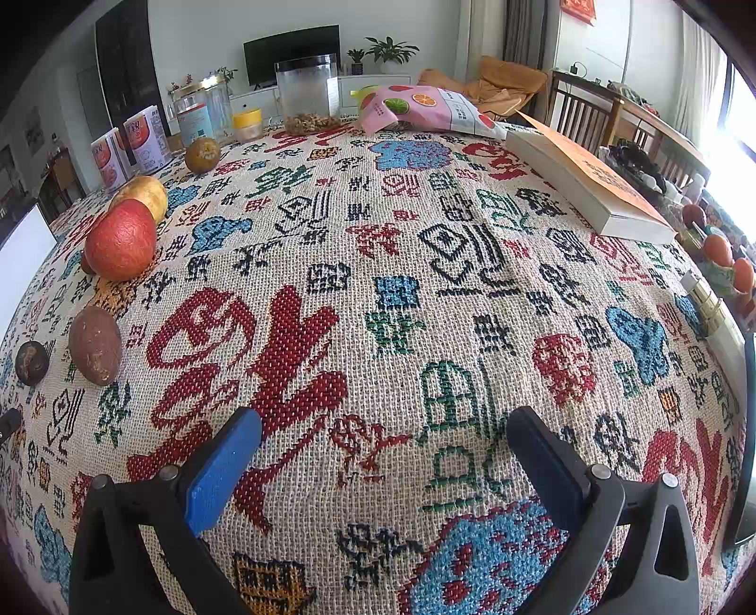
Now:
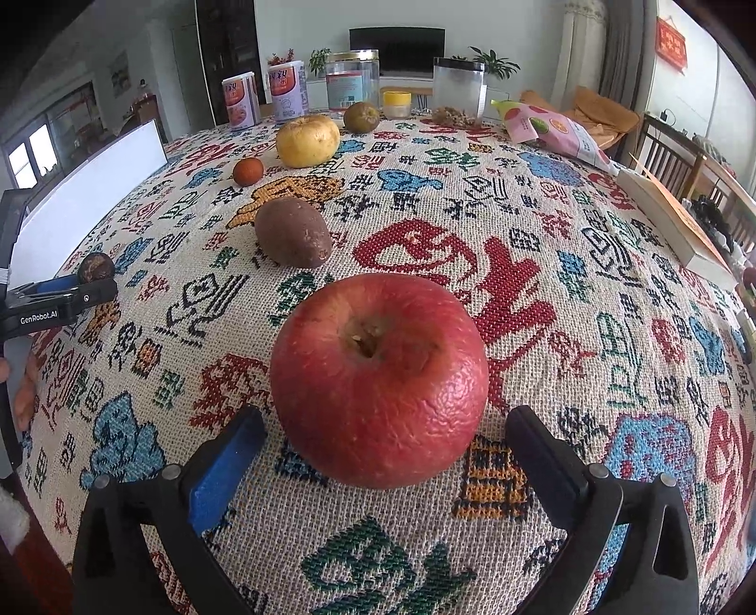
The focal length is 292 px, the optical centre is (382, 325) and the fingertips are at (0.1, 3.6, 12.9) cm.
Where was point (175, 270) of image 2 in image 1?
[47, 386]
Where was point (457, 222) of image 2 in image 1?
[245, 278]
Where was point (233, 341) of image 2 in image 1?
[80, 460]
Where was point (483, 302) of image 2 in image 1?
[251, 392]
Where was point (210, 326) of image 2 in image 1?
[68, 445]
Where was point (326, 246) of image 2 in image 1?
[106, 363]
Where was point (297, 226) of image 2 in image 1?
[82, 352]
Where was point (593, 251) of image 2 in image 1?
[435, 261]
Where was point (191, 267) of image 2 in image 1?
[55, 381]
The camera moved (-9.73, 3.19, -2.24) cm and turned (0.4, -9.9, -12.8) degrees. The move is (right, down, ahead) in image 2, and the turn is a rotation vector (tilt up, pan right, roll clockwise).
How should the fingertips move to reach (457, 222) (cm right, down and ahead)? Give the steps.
In image 1: (245, 278)
Lens distortion: too large to triangulate
Depth ≈ 19.1 cm
Right of the camera ≈ 5.3 cm
Down from the camera ≈ -7.3 cm
From the fingertips = (right, down, depth) - fingertips = (5.3, -7.3, 19.1) - (0.1, 3.6, 12.9) = (5.2, -10.9, 6.2) cm
Between the fingers? no
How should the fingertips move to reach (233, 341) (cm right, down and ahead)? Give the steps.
In image 1: (80, 460)
Lens distortion: too large to triangulate
Depth ≈ 13.6 cm
Right of the camera ≈ -7.7 cm
Down from the camera ≈ 0.8 cm
From the fingertips = (right, down, depth) - fingertips = (-7.7, 0.8, 13.6) - (0.1, 3.6, 12.9) = (-7.8, -2.8, 0.7) cm
Between the fingers? no
